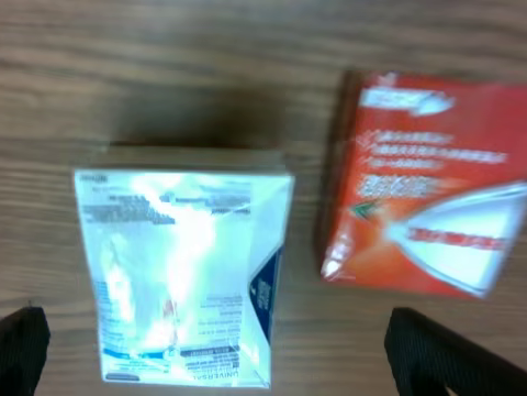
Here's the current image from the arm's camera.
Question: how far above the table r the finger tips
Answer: 8.5 centimeters

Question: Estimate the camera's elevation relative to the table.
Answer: 16.0 centimeters

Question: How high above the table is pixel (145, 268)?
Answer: 4.9 centimeters

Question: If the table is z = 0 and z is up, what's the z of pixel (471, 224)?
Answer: 3.4 centimeters

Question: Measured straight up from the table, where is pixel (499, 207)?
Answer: 3.4 centimeters

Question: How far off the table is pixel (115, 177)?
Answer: 4.5 centimeters

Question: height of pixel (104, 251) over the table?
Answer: 4.8 centimeters

